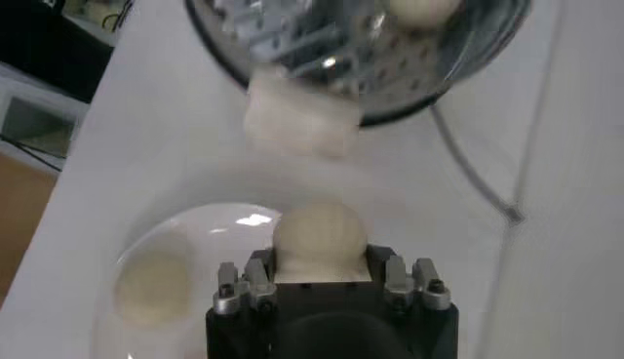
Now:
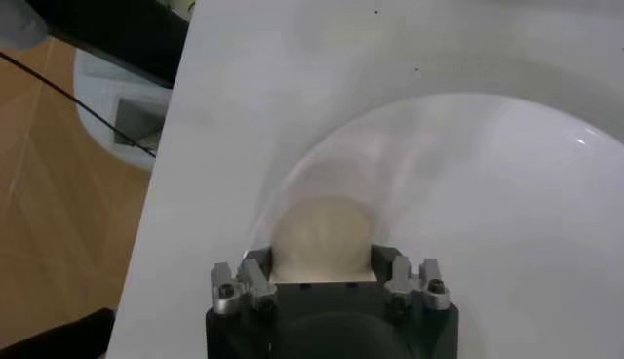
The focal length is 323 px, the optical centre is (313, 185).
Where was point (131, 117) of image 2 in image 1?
[24, 116]
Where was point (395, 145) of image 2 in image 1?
[210, 229]
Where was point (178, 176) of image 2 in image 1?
[62, 227]
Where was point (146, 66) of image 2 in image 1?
[49, 79]
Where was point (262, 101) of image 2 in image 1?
[132, 184]
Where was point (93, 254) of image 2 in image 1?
out of view
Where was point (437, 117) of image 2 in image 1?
[236, 216]
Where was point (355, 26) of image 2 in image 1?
[203, 144]
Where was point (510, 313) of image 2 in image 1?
hidden
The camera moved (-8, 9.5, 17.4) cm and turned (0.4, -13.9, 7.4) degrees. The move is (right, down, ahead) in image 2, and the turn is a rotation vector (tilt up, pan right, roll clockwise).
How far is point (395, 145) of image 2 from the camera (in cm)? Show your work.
Match in image 1: (210, 229)
Lens distortion: small
Corrected for the turn = (210, 229) rotated by (-0.4, 13.9, -7.4) degrees = (298, 237)
Parallax in x = 298 − 395 = -97 px
Pixels from centre = 298 − 313 = -15 px
Depth = (focal length × move right − pixels from centre × move ahead) / parallax = (323 × (-8) − (-15) × 17.4) / (-97) = (-2584 − (-261)) / (-97) = -2323 / (-97) = 23.9 cm
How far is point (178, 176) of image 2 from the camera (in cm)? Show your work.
Match in image 1: (62, 227)
Lens distortion: small
Corrected for the turn = (62, 227) rotated by (-0.4, 13.9, -7.4) degrees = (175, 247)
Parallax in y = 247 − 176 = 71 px
Pixels from centre = 247 − 185 = 62 px
Depth = (focal length × move down − pixels from centre × move ahead) / parallax = (323 × 9.5 − 62 × 17.4) / 71 = (3068.5 − 1078.8) / 71 = 1989.7 / 71 = 28.0 cm
